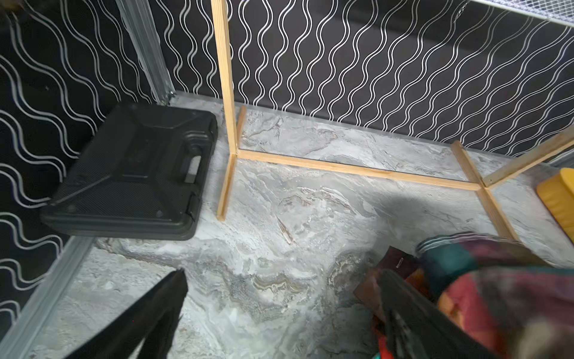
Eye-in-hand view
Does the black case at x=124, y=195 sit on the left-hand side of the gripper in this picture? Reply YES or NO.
YES.

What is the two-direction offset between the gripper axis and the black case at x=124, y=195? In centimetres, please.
22.5 left; 7.1 down

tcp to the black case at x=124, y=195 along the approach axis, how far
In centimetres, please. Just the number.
17.7

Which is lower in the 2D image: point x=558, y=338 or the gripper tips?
Point x=558, y=338.

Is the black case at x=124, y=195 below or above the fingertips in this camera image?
Above.

